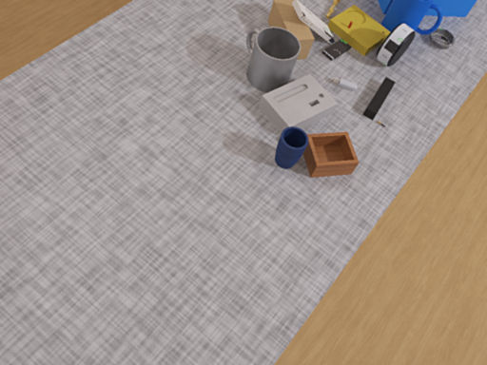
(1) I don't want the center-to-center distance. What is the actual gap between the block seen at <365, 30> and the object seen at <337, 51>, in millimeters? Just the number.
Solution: 8
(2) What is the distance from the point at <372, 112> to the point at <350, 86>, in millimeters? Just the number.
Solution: 73
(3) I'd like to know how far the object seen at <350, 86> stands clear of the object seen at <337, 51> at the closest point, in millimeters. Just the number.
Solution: 50
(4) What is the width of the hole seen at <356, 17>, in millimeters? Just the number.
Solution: 43
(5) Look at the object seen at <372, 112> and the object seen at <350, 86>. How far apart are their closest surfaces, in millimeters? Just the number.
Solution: 36
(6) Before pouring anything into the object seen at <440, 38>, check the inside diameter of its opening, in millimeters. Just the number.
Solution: 48
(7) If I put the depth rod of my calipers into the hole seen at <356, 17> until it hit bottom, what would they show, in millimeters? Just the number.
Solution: 3
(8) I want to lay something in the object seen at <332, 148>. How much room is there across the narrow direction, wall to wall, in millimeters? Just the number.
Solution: 53
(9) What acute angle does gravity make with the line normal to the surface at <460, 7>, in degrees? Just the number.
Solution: 90
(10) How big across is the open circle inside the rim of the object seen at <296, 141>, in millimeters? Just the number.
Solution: 39
